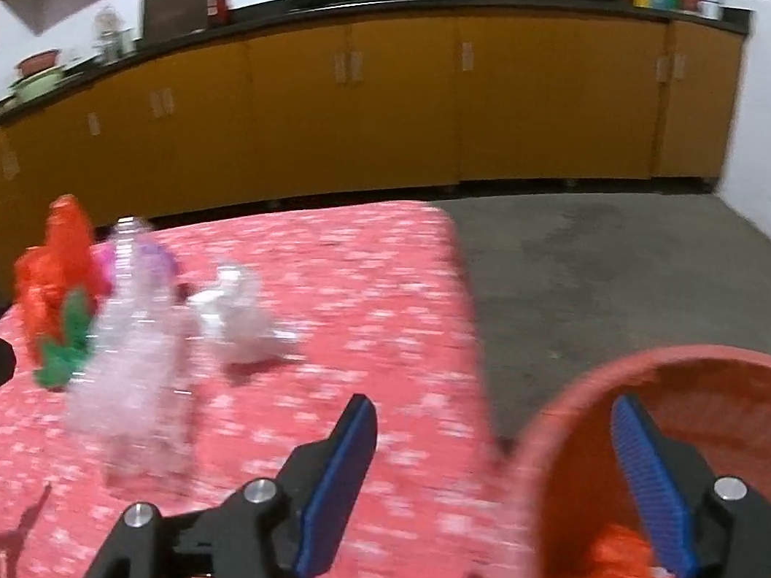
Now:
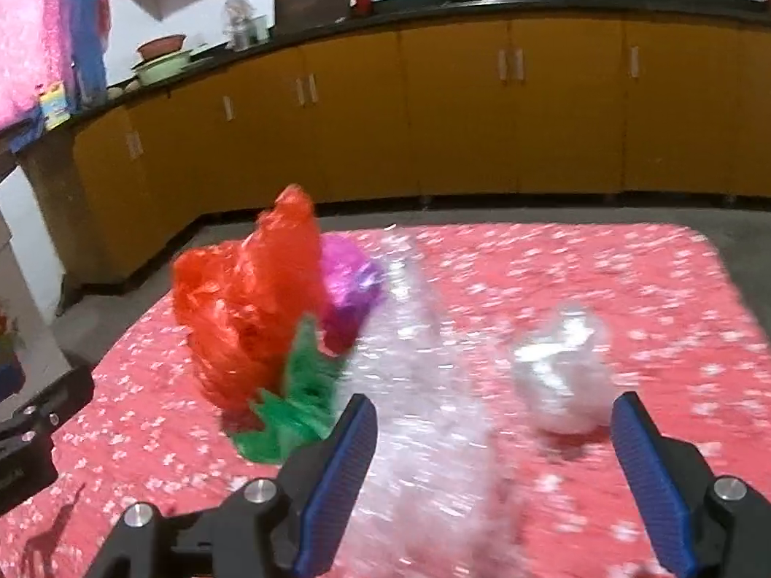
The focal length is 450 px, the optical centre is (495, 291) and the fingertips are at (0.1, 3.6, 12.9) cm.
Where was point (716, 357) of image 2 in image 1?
[390, 304]
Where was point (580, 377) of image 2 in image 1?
[236, 315]
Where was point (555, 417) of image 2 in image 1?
[218, 347]
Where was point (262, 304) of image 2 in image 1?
[54, 287]
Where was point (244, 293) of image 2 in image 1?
[47, 282]
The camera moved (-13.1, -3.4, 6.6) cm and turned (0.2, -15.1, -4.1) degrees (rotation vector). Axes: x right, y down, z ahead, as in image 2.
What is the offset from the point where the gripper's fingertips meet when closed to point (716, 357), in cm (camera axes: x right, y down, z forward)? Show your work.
Match in image 1: (390, 304)
Lens distortion: too large to triangulate
Estimated depth ≈ 25.8 cm
Right of the camera ≈ 14.0 cm
Down from the camera ≈ 4.1 cm
Offset = (right, down, depth) - fingertips = (14.0, 4.1, 25.8) - (0.1, 3.6, 12.9) = (13.9, 0.5, 12.9) cm
Between the fingers? no
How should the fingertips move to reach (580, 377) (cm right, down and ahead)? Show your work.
Match in image 1: (236, 315)
Lens distortion: too large to triangulate
Estimated depth ≈ 20.0 cm
Right of the camera = (x - centre x) · depth / focal length = (580 - 495) · 20.0 / 450 = 3.8 cm
Down from the camera = (y - centre y) · depth / focal length = (377 - 291) · 20.0 / 450 = 3.8 cm
Offset = (right, down, depth) - fingertips = (3.8, 3.8, 20.0) - (0.1, 3.6, 12.9) = (3.7, 0.2, 7.1) cm
Between the fingers? no
